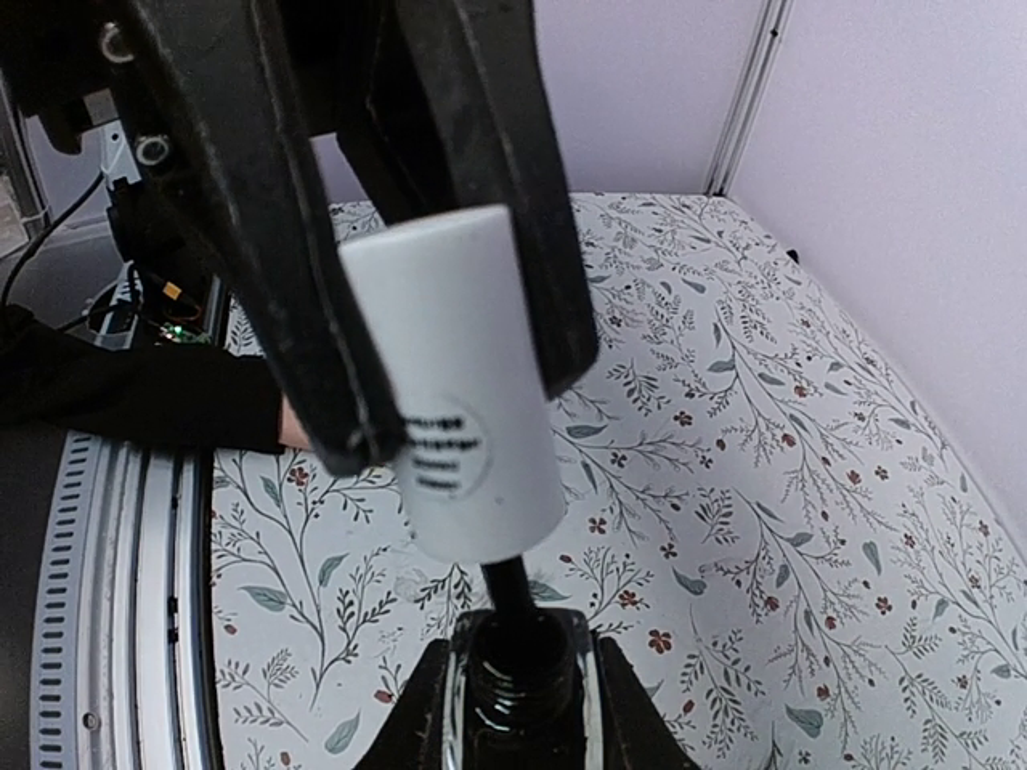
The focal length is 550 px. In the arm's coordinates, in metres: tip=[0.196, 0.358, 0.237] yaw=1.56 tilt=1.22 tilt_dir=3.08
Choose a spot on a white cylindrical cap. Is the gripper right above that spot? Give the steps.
White cylindrical cap: pixel (437, 279)
Going straight down, the gripper lands at: (522, 661)
Gap right in the image ≈ -0.017 m
Gap up in the image ≈ 0.006 m
Image right, in the arm's axes = (cos(yaw), sin(yaw)) = (cos(1.56), sin(1.56)) = (0.011, 1.000)
Image up, in the arm's axes = (-sin(yaw), cos(yaw)) = (-1.000, 0.011)
Move = gap right × image right + gap up × image up = -0.017 × (0.011, 1.000) + 0.006 × (-1.000, 0.011) = (-0.006, -0.017) m
Goal = tip + move = (0.196, 0.358) + (-0.006, -0.017) = (0.190, 0.341) m
Distance to move = √((-0.006)² + (-0.017)²) = 0.018 m
Lined up (within 0.02 m)? 0.018 < 0.02, so yes
